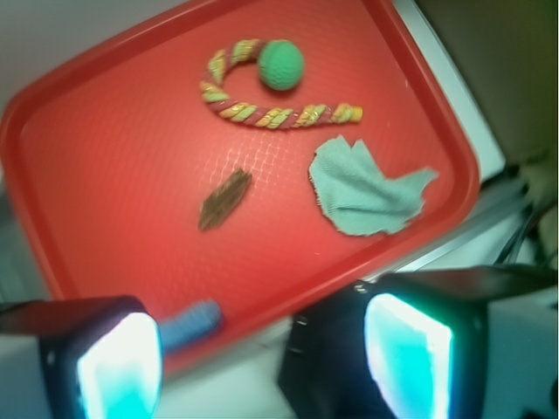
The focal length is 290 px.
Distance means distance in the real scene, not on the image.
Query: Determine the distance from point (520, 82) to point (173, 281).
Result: Looks like 14.5 in.
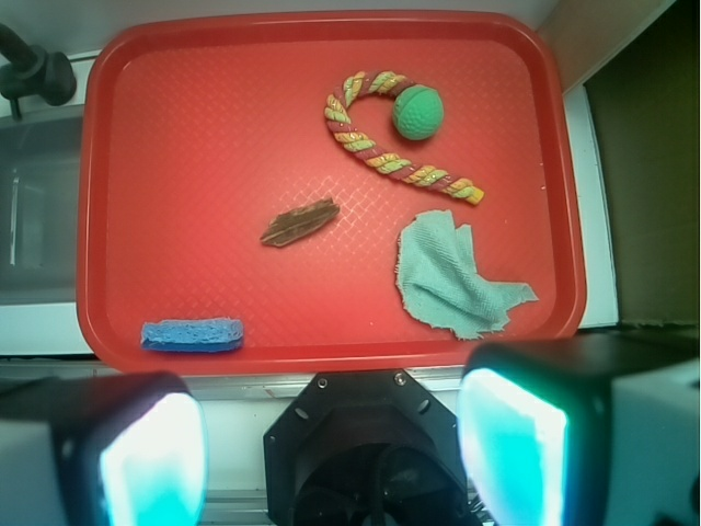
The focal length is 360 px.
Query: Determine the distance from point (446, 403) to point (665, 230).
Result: Looks like 8.8 in.
